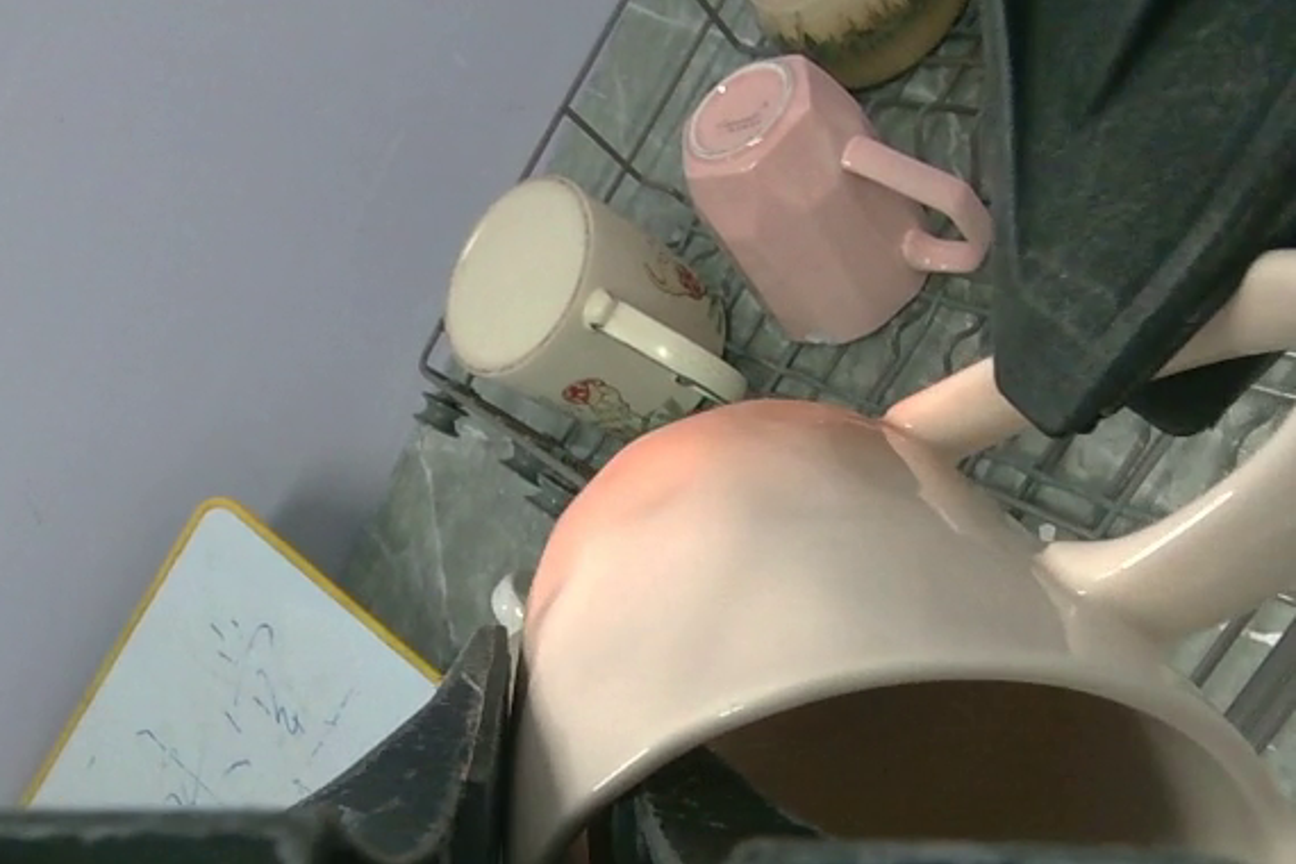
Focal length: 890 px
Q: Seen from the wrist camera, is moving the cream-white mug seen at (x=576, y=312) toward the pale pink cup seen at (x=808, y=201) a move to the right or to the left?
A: right
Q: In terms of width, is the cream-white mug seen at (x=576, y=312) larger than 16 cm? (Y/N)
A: N
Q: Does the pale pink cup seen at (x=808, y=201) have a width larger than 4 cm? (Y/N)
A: Y
